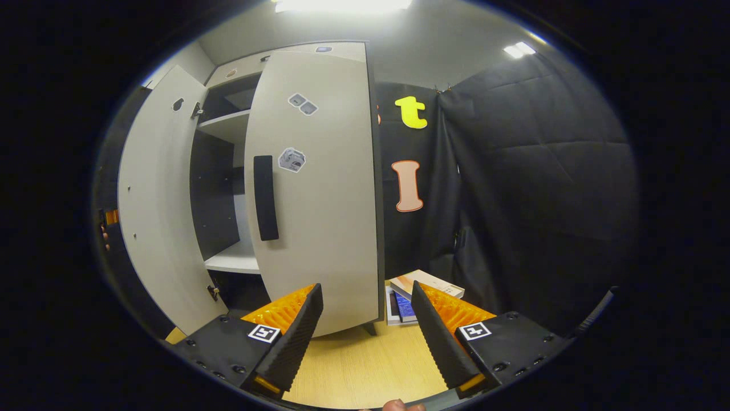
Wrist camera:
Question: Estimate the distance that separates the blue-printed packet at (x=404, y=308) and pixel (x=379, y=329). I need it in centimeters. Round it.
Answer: 12 cm.

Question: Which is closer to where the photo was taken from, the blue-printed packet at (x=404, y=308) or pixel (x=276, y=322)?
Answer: Pixel (x=276, y=322).

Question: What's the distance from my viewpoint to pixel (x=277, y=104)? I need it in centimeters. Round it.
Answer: 26 cm.

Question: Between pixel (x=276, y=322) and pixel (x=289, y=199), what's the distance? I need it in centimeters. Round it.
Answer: 26 cm.

